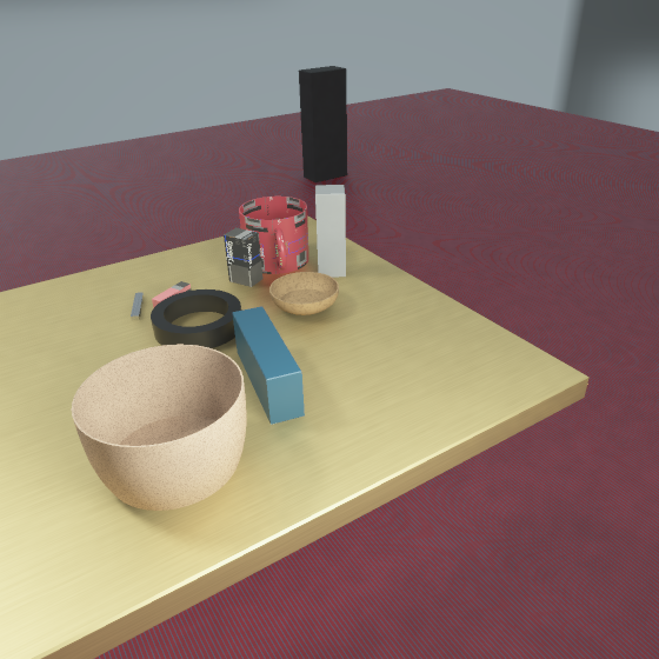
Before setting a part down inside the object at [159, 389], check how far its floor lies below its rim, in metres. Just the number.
0.074
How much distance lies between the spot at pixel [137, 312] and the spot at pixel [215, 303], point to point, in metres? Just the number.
0.099
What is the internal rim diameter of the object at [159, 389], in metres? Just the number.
0.134
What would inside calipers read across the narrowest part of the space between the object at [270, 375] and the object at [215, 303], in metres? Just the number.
0.026
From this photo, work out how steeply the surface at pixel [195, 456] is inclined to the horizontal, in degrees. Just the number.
88
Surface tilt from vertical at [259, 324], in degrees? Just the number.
90
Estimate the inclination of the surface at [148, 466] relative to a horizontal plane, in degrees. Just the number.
88
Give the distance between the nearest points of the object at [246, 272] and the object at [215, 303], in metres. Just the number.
0.061
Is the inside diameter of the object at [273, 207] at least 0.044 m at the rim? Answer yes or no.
yes
